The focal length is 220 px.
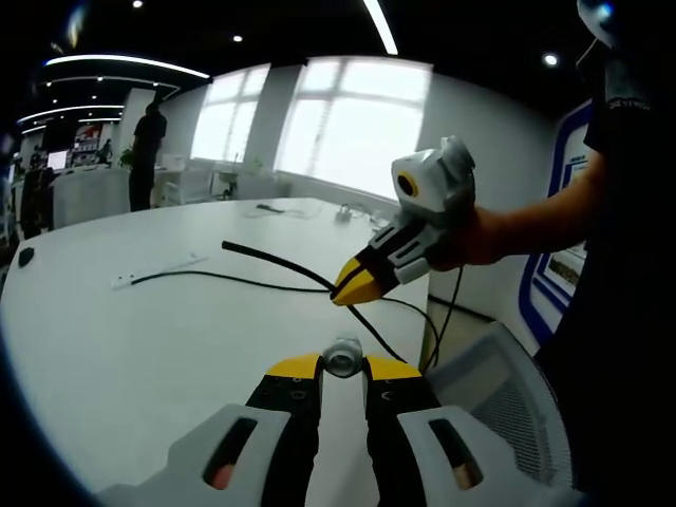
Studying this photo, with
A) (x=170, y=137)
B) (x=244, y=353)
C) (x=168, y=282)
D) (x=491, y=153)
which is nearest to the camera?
(x=244, y=353)

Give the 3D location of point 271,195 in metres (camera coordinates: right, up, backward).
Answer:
(-0.606, 0.525, -1.837)

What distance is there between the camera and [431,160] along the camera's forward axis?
0.184 meters

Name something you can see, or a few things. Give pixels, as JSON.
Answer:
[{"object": "cable gland", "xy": [341, 356]}]

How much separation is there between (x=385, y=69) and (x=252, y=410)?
3.115 m

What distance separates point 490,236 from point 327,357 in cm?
20.6

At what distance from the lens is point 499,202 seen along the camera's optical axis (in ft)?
6.102

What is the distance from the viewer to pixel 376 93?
2147 millimetres

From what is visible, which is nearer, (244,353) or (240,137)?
(244,353)

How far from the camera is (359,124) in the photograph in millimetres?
2335

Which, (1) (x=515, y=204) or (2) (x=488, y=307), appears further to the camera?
(2) (x=488, y=307)

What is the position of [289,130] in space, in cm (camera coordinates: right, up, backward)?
(-72.5, 176.9, -273.7)

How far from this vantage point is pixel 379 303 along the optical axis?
1.837 feet

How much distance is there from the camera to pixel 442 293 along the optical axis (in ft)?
7.827

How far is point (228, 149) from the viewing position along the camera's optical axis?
3.231m

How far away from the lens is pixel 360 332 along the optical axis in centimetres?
43.3

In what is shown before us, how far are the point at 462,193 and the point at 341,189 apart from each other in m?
2.523

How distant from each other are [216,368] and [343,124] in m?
2.807
